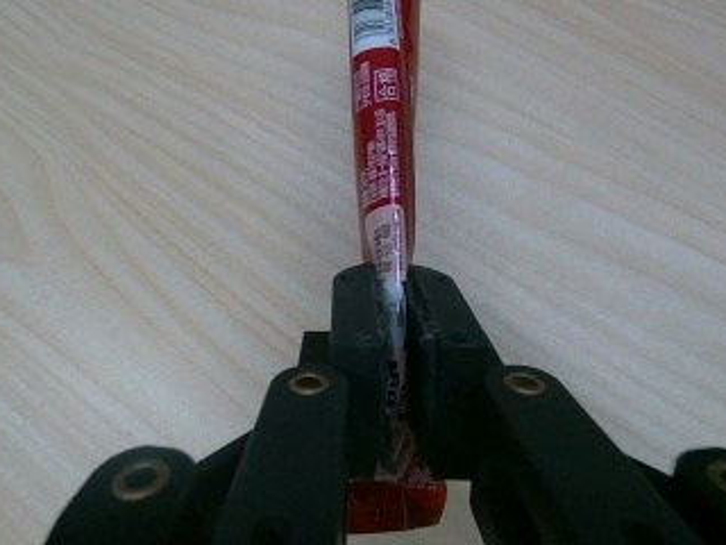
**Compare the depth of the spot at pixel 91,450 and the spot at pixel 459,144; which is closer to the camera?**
spot at pixel 91,450

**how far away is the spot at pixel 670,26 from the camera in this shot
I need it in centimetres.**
17.1

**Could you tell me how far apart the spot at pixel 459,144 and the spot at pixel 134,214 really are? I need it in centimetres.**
10.8

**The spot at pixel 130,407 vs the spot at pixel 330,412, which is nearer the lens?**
spot at pixel 330,412

